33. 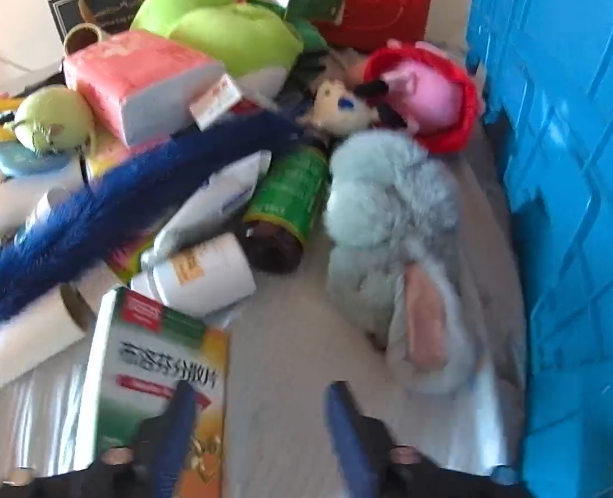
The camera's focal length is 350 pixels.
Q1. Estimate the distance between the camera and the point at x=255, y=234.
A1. 191 millimeters

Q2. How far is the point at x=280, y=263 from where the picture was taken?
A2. 196 millimeters

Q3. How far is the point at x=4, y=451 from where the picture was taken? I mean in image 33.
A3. 121 millimeters

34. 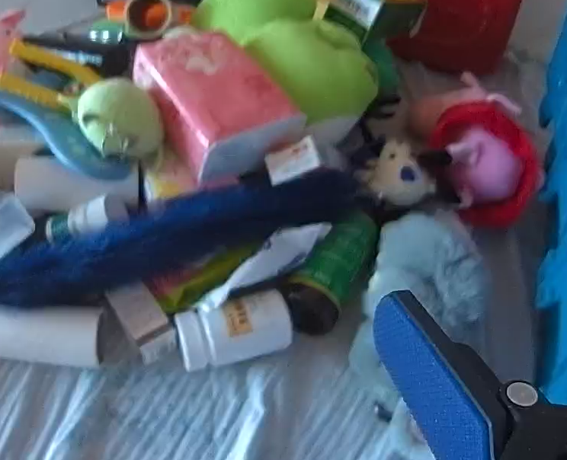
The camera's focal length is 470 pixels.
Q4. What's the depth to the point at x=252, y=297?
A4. 329 millimeters

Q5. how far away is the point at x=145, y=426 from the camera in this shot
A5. 298 millimeters

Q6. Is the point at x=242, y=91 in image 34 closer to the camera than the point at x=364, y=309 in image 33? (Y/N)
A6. N

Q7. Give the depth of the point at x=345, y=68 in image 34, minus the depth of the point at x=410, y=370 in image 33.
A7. 215 millimeters

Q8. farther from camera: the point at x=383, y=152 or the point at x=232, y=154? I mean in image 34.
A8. the point at x=383, y=152

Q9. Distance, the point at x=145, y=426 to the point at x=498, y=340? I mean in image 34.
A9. 285 millimeters

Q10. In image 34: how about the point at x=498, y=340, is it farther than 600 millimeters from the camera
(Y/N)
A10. N

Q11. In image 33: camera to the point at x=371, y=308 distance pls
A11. 181 millimeters

